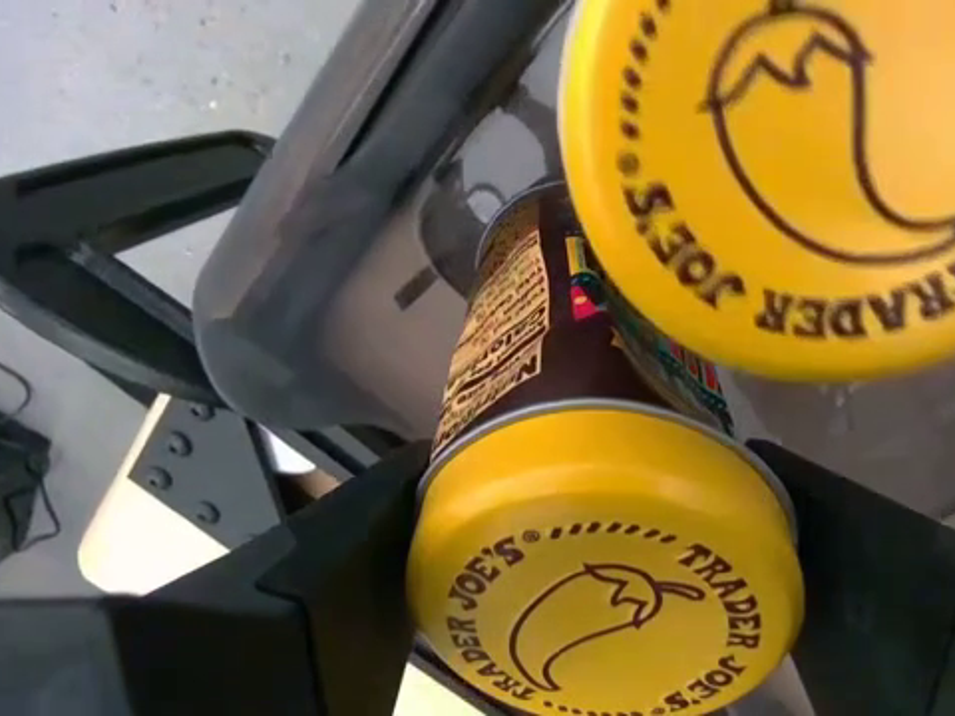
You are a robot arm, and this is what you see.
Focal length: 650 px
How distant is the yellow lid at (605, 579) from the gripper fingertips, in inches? Approximately 1.6 inches
